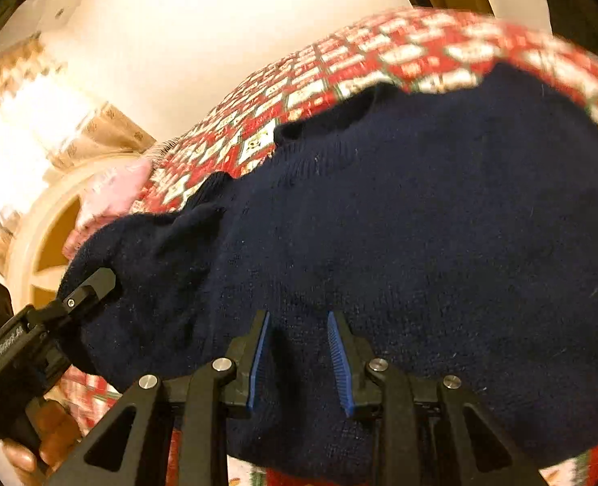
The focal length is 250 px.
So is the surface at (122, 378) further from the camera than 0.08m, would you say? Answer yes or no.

Yes

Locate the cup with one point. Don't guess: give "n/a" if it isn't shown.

n/a

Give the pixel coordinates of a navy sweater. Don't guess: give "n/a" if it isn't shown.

(416, 225)

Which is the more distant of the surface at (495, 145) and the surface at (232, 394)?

surface at (495, 145)

